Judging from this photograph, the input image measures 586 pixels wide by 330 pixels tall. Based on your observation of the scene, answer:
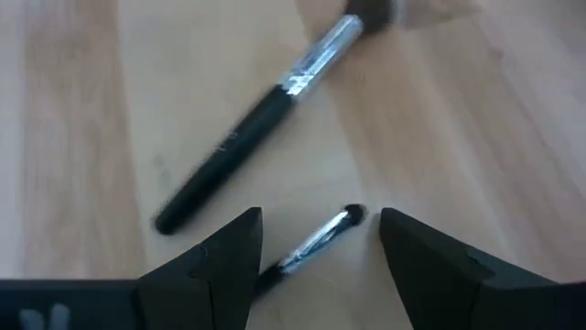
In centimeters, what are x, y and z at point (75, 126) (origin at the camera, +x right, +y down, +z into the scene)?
(-9.1, -1.6, 12.2)

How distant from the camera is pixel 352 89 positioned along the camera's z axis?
124 mm

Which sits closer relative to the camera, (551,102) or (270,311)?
(270,311)

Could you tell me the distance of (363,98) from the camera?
0.122 m

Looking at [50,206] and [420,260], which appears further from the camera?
[50,206]

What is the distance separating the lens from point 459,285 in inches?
2.48

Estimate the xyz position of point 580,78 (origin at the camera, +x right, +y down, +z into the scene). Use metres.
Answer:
(0.120, -0.036, 0.122)

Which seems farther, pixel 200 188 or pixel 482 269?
pixel 200 188

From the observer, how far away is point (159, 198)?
0.365 feet

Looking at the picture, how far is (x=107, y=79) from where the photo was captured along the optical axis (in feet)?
0.423

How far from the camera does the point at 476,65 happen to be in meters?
0.125

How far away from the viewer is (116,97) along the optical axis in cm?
12.6

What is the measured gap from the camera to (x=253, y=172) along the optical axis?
0.372 feet

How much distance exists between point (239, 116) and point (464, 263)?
0.303 feet

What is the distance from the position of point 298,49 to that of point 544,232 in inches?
4.63

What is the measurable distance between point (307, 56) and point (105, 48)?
0.093 metres

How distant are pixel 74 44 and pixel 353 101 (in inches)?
5.14
